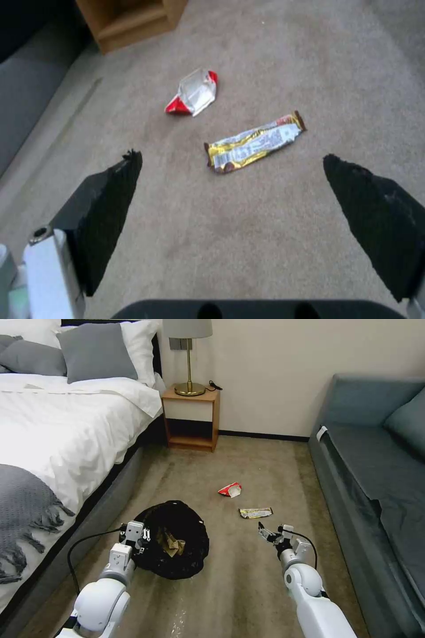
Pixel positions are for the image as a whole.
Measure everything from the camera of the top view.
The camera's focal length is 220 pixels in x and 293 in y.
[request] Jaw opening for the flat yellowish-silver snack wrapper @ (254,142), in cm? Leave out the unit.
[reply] 6.5
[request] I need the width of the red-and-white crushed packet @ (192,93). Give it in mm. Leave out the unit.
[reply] 89
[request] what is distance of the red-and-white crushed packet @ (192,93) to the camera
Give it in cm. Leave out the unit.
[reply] 56.8
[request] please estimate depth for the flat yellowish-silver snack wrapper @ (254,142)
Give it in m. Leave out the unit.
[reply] 0.439
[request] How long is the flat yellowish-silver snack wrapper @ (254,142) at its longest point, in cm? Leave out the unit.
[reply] 20.2
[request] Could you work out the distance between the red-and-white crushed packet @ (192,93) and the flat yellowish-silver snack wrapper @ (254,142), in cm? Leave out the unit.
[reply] 21.6
